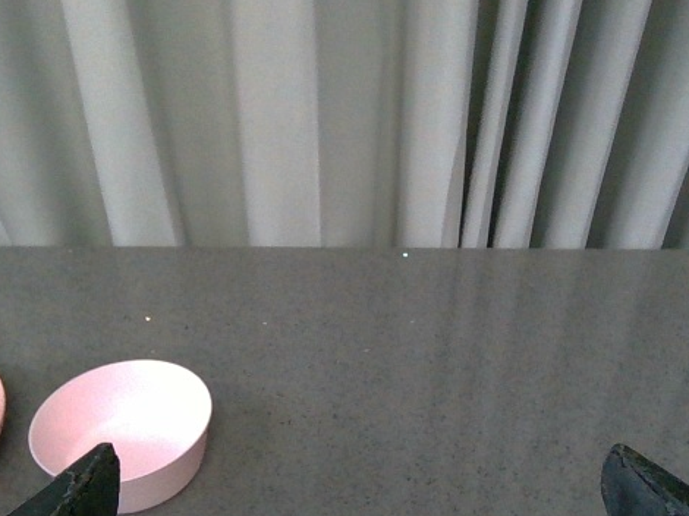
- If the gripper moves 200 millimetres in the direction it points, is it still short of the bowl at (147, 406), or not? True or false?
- True.
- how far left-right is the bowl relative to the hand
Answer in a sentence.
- To line the gripper up with the bowl, it needs to move 135 millimetres to the left.
